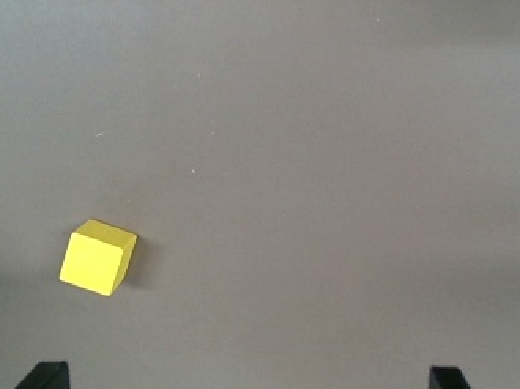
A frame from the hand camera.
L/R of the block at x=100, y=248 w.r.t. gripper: Left
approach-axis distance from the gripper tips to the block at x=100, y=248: 39 centimetres
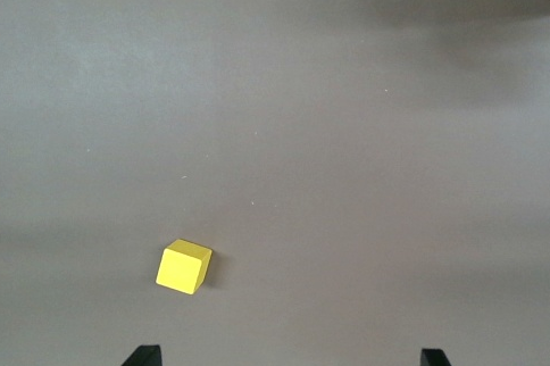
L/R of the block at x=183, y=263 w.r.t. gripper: Left
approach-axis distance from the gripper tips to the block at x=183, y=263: 38 centimetres
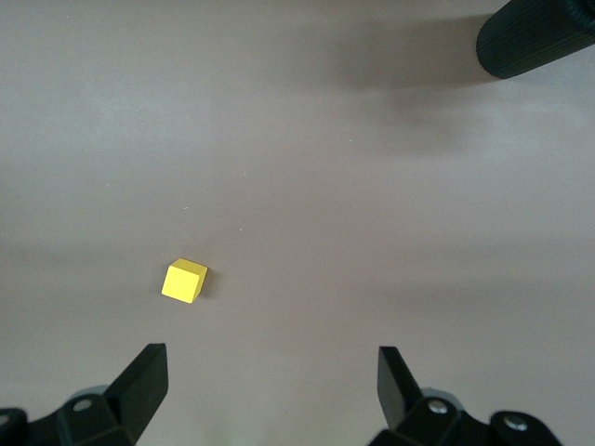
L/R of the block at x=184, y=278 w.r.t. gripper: Left
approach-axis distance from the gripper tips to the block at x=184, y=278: 38 centimetres
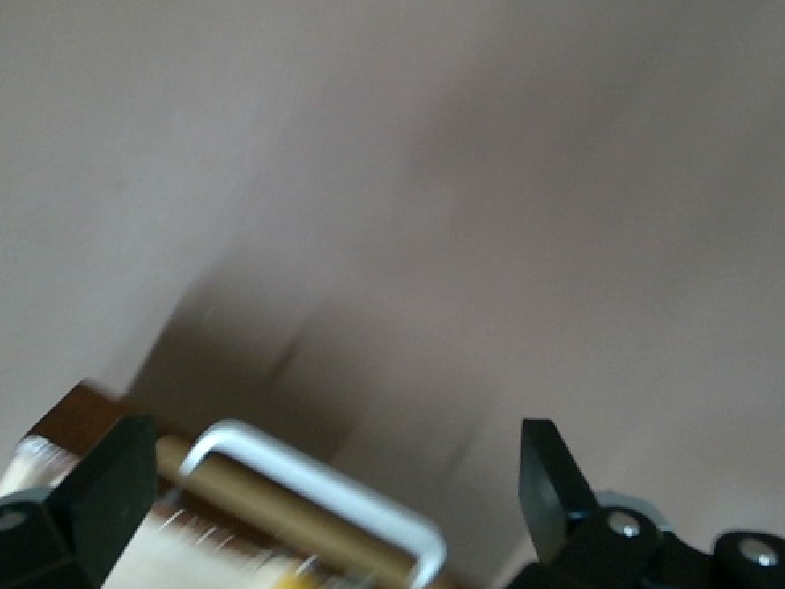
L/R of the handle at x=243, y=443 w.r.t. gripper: Left
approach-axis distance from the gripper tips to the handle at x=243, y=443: 18 centimetres
